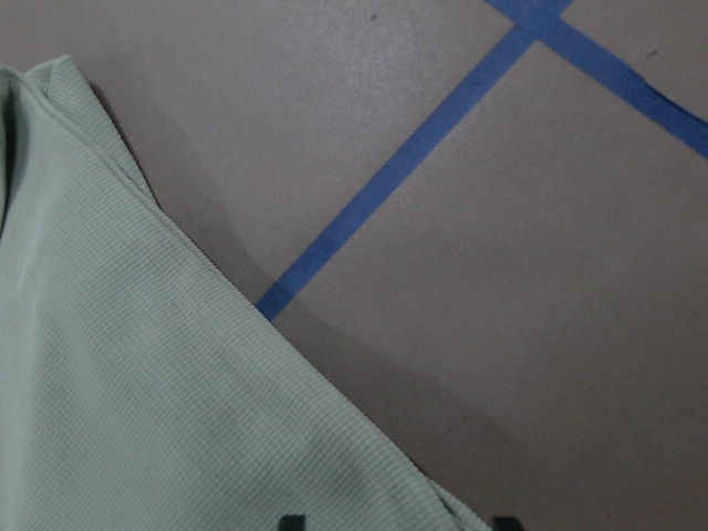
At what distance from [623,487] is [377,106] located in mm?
152

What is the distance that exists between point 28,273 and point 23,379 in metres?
0.045

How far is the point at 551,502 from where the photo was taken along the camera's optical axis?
0.158 m

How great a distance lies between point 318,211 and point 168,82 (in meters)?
0.101

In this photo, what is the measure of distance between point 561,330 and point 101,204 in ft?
0.609

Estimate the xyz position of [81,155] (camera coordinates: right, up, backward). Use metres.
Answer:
(-0.119, 0.047, -0.222)

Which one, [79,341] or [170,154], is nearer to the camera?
[79,341]

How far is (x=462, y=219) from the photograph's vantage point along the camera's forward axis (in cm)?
18.0

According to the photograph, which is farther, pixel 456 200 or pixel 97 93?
pixel 97 93

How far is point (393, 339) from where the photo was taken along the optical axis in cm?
18.2

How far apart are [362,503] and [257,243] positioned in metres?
0.104

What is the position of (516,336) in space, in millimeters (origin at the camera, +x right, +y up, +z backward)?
(53, -24, -168)

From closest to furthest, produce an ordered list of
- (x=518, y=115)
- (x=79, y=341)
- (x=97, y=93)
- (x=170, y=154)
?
1. (x=518, y=115)
2. (x=79, y=341)
3. (x=170, y=154)
4. (x=97, y=93)

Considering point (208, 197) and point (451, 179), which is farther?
point (208, 197)

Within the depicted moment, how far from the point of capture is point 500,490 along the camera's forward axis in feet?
0.535

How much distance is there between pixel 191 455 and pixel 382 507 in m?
0.069

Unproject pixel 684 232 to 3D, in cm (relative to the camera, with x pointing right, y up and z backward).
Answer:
(10.0, 0.9, -15.6)

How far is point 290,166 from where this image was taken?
8.13 inches

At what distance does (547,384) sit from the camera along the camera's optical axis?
163mm

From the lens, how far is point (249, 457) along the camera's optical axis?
17.2 centimetres

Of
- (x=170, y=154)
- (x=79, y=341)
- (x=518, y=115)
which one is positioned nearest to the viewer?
(x=518, y=115)

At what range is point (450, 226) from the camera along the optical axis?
18.1cm

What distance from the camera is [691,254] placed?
15.4 cm
